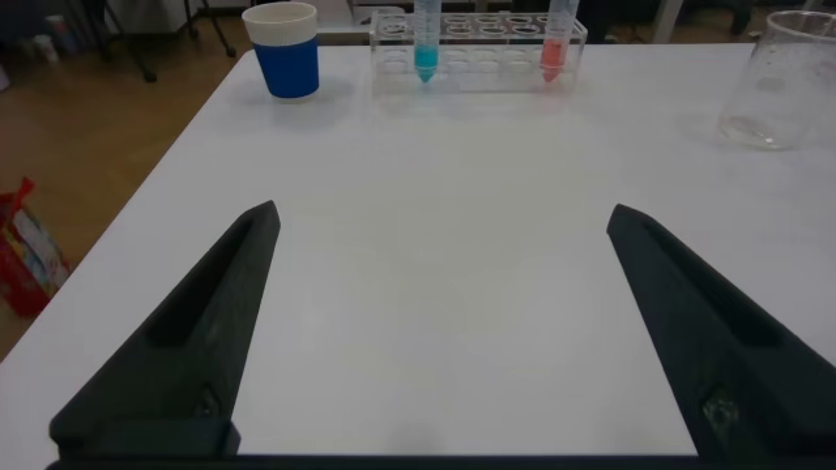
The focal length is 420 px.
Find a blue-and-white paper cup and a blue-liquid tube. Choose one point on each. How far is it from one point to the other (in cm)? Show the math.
Blue-and-white paper cup: at (280, 24), depth ≈ 41.5 cm
Blue-liquid tube: at (427, 30), depth ≈ 45.4 cm
Offset in the image plane ≈ 14.8 cm
Depth offset = 45.4 − 41.5 = 3.9 cm
Distance = √(offset in the image plane² + depth offset²) = √(14.8² + 3.9²) = 15.3 cm
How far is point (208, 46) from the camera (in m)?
2.65
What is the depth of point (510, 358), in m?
0.25
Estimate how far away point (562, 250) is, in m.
0.32
